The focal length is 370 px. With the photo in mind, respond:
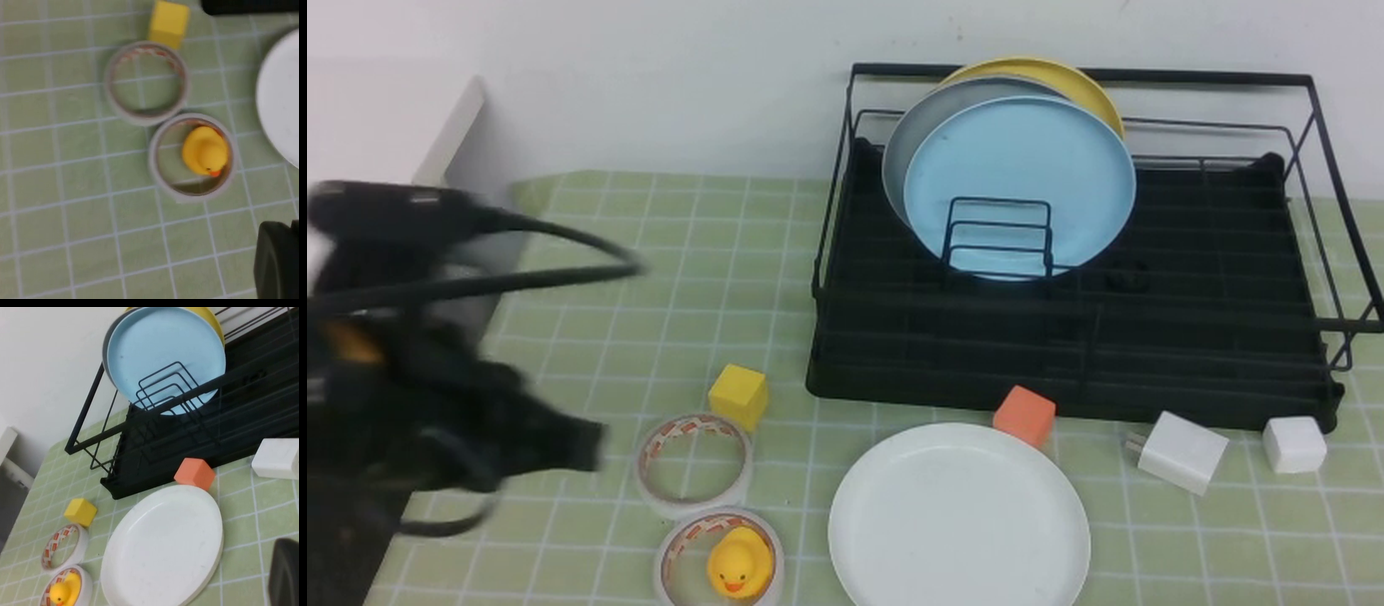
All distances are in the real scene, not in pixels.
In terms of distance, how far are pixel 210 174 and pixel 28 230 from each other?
7.61 inches

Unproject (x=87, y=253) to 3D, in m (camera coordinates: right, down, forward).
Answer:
(-0.062, 0.103, 0.372)

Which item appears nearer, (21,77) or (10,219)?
(10,219)

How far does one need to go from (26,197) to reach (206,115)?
8.11 inches

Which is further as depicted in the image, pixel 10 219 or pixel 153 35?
pixel 153 35

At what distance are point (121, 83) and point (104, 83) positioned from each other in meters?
0.019

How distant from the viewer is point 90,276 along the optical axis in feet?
1.206

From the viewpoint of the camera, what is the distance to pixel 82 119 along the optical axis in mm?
406

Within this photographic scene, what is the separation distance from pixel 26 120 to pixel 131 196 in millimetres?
138

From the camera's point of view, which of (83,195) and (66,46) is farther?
(66,46)

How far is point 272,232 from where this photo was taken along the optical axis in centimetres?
10.3

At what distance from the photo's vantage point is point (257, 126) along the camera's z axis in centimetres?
42.6

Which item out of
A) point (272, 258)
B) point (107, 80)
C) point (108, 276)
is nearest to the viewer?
point (272, 258)

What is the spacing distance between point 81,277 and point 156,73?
23.3 cm

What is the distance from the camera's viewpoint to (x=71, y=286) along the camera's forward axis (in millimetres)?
364

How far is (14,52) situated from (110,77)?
0.111m

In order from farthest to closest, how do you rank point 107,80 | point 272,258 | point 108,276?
point 107,80, point 108,276, point 272,258

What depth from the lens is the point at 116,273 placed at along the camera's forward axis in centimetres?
37.1

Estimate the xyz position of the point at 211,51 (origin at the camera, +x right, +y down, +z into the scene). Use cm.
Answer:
(7.3, -11.4, 44.3)

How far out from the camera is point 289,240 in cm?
9.6

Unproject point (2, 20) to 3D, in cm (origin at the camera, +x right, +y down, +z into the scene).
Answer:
(-16.6, -14.6, 42.6)

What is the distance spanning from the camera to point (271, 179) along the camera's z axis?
412 mm

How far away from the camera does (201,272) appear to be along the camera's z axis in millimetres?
380
